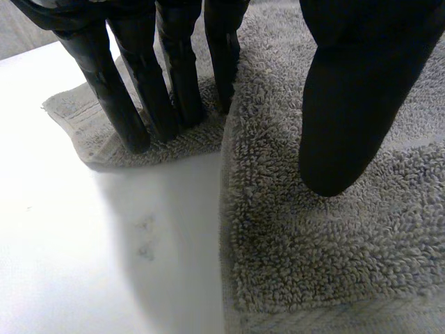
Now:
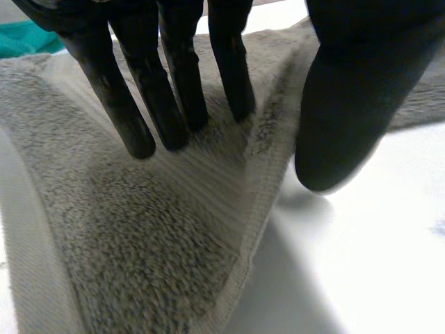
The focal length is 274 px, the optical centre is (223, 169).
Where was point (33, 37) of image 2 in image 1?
out of view
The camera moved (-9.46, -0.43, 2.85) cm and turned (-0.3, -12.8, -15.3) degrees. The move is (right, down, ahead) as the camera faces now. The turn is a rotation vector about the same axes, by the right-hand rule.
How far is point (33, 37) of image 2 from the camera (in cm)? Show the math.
Match in image 1: out of view, so can't triangulate
Depth ≈ 47.6 cm
